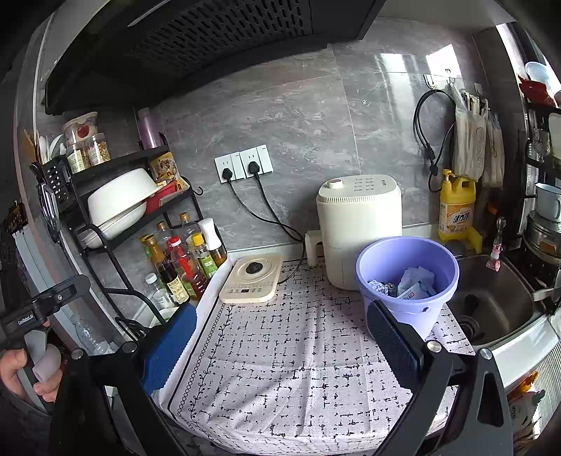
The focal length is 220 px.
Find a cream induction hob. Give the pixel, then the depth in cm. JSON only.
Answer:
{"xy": [254, 279], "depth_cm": 65.1}

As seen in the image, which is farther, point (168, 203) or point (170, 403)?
point (168, 203)

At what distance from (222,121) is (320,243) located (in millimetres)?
480

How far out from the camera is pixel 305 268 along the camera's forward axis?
2.248 feet

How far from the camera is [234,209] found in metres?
0.72

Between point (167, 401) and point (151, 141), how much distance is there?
0.73 m

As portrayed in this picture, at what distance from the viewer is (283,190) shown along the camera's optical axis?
0.67m

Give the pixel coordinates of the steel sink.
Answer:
(498, 298)

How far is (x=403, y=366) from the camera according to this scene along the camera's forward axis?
0.07 m

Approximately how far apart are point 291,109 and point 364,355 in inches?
25.41

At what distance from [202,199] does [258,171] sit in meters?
0.23

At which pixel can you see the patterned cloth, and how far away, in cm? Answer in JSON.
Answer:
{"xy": [291, 351], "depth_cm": 42.4}

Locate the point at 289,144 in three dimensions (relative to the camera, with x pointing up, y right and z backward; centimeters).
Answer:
(28.3, 2.8, -59.4)

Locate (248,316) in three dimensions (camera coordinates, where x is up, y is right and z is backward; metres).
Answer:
(-0.203, -0.085, -0.549)

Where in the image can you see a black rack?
(107, 169)

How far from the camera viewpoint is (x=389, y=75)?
17.10 inches

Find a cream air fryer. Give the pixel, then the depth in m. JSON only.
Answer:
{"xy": [359, 225], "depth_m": 0.435}

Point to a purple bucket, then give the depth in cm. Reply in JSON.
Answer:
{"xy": [409, 281], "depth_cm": 38.9}

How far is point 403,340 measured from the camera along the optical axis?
70 millimetres

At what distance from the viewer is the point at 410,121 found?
491 millimetres

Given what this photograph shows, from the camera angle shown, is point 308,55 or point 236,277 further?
point 236,277

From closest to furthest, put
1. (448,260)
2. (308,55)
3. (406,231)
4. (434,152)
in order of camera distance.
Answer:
1. (448,260)
2. (308,55)
3. (434,152)
4. (406,231)

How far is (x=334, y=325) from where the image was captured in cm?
45.9
